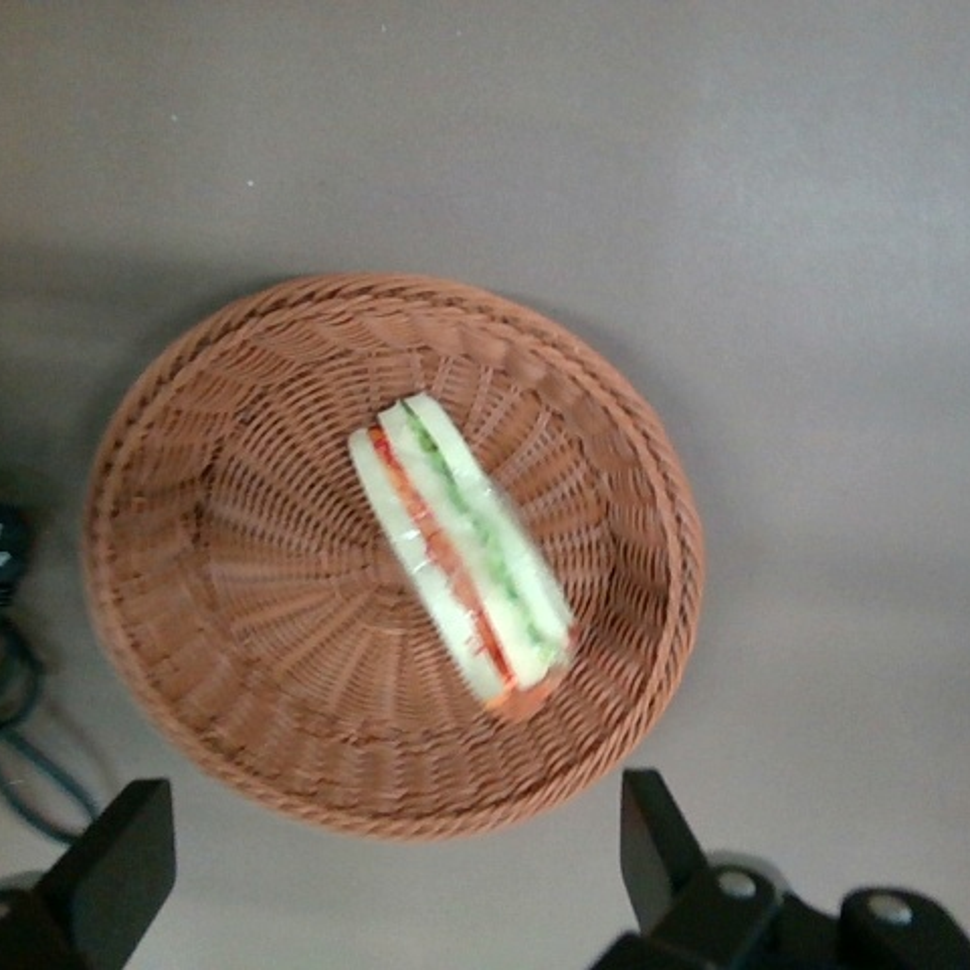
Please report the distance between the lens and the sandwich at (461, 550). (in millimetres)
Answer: 324mm
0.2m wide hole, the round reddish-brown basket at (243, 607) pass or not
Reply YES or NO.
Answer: NO
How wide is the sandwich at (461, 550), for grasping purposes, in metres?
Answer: 0.051m
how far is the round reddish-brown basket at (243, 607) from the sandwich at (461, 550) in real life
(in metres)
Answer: 0.163m
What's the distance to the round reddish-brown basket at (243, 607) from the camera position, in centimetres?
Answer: 42.3cm
